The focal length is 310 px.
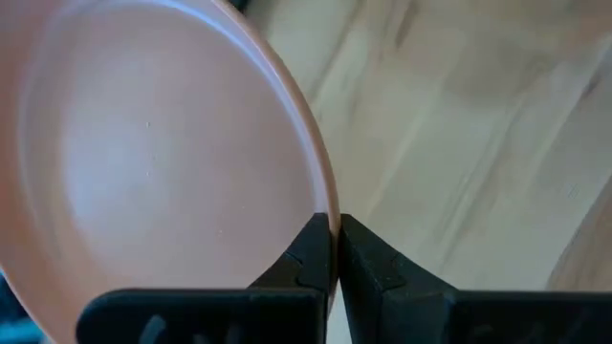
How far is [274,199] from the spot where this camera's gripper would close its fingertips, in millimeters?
26

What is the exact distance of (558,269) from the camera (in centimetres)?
22.8

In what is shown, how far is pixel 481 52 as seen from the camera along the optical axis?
242 millimetres

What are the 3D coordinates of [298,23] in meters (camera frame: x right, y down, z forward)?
(-0.008, -0.134, 0.273)

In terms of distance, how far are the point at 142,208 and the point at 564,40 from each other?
30.7 centimetres

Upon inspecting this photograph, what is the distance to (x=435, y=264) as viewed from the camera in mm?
247

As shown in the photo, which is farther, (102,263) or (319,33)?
(319,33)

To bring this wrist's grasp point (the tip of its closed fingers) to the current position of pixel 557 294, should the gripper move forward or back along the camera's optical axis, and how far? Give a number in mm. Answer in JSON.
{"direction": "back", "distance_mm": 73}

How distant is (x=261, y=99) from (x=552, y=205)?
238 mm

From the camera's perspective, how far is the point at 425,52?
0.251 m

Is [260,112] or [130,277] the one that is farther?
[130,277]

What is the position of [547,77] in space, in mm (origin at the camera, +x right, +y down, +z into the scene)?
(181, -73, 232)

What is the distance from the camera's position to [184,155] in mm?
132

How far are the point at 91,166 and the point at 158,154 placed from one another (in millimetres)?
43

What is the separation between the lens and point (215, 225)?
13.4 centimetres

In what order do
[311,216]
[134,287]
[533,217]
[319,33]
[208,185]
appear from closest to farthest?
1. [311,216]
2. [208,185]
3. [134,287]
4. [533,217]
5. [319,33]

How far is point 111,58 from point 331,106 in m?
0.171

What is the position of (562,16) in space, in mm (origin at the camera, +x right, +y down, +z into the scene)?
(191, -118, 230)

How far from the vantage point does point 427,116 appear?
24.9cm

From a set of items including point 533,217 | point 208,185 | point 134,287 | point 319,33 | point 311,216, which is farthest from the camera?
point 319,33

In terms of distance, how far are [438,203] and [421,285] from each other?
204mm

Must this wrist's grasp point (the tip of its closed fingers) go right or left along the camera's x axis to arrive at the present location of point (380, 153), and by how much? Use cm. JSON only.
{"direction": "right", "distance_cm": 5.0}

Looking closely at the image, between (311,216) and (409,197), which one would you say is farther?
(409,197)

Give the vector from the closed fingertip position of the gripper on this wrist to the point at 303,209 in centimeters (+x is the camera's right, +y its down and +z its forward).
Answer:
(-1.2, -0.7, 0.1)

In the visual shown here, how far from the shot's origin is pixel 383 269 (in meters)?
0.067

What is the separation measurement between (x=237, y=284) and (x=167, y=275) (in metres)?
0.041

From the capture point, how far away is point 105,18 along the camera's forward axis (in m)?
0.124
